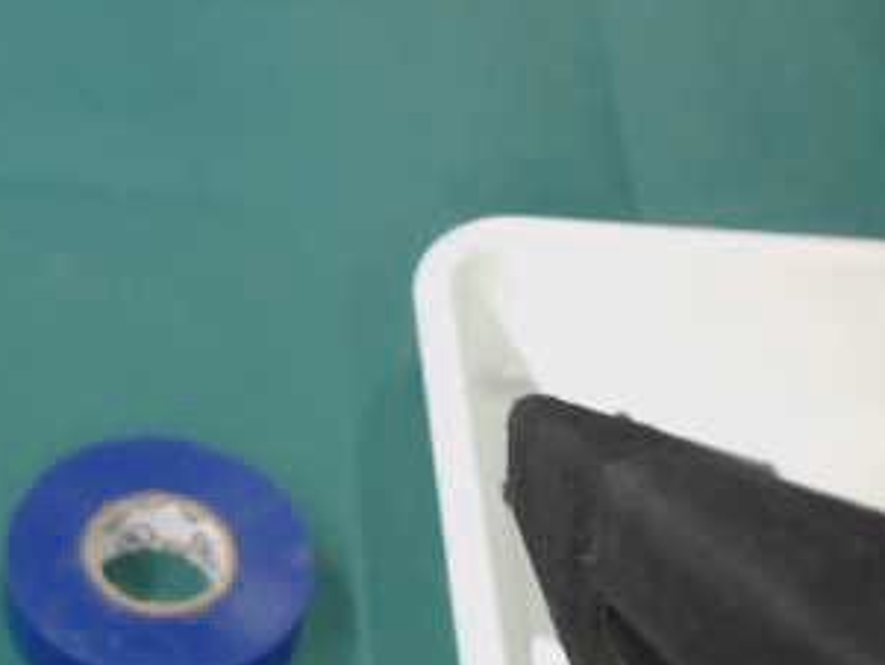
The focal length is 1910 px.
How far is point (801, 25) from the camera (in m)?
0.66
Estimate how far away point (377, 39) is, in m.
0.62
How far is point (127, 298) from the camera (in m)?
0.53
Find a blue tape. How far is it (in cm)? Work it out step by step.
Location: (180, 663)
Edge pixels: (7, 581), (313, 581)
Apparent size = 313 - 7 = 306 px
Actual size ~ 7.0 cm
Depth = focal length * actual size / apparent size = 1910 * 7.0 / 306 = 43.7 cm
